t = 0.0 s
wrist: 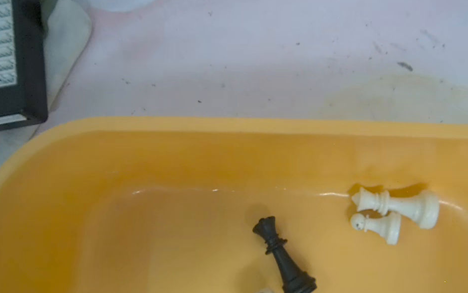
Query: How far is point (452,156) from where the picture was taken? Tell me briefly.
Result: The z-distance from the camera to point (452,156) is 5.3 inches.
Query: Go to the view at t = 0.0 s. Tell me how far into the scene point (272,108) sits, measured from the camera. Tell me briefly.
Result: Looking through the camera, point (272,108) is about 7.9 inches away.
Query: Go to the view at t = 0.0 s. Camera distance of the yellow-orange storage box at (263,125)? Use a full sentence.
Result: The yellow-orange storage box at (263,125) lies at roughly 5.1 inches from the camera.
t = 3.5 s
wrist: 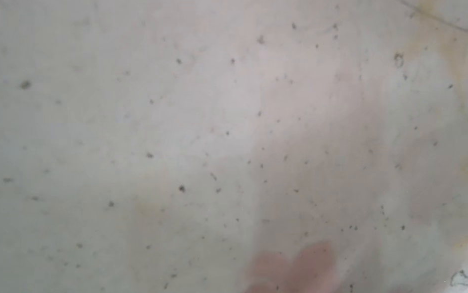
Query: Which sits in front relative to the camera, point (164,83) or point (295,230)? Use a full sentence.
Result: Between point (164,83) and point (295,230), the one that comes first in depth is point (164,83).
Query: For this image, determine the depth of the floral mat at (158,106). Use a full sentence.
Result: The camera is separated from the floral mat at (158,106) by 3.4 inches.
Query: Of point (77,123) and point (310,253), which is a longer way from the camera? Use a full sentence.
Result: Looking at point (77,123) and point (310,253), the one further back is point (310,253).
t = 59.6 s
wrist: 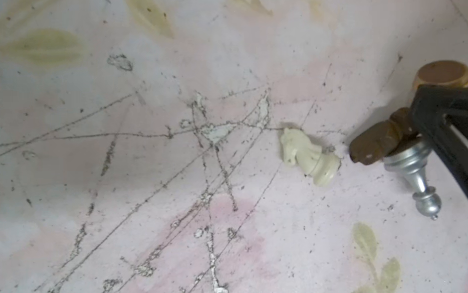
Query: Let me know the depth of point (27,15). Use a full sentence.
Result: Seen from the camera, point (27,15) lies at a depth of 6.0 inches.
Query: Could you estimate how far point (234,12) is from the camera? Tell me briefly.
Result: The distance from the camera to point (234,12) is 6.5 inches.
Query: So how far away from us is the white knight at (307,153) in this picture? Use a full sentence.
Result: The white knight at (307,153) appears at a camera distance of 6.6 inches.
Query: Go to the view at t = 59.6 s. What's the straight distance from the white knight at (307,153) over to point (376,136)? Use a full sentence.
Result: As the crow flies, the white knight at (307,153) to point (376,136) is 1.4 inches.
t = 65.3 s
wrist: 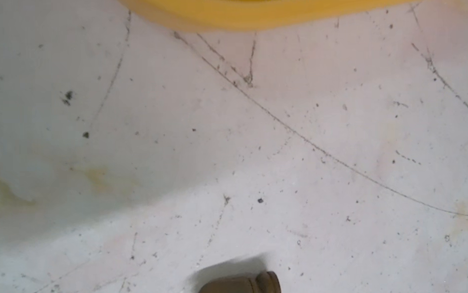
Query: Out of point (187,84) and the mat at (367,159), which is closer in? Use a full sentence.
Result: Looking at point (187,84) and the mat at (367,159), what sits nearer the lens is point (187,84).
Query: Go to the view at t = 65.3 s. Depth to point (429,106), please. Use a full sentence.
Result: From where the picture was taken, point (429,106) is about 7.4 inches away.
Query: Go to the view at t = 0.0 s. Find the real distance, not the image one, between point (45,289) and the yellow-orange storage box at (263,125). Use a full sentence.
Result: The segment joining point (45,289) and the yellow-orange storage box at (263,125) has a length of 4.9 inches.
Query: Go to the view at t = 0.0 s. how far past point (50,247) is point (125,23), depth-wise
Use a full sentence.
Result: Subtracting the depth of point (50,247) from that of point (125,23) gives 2.5 inches.
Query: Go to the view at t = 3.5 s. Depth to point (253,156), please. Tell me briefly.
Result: Point (253,156) lies at roughly 3.9 inches from the camera.
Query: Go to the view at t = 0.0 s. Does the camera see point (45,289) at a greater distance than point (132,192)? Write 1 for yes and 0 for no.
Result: 0
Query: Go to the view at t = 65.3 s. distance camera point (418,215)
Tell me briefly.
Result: Point (418,215) has a depth from the camera of 7.5 inches.
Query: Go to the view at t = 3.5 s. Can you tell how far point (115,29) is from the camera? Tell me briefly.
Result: Along the camera's viewing axis, point (115,29) is 3.2 inches out.
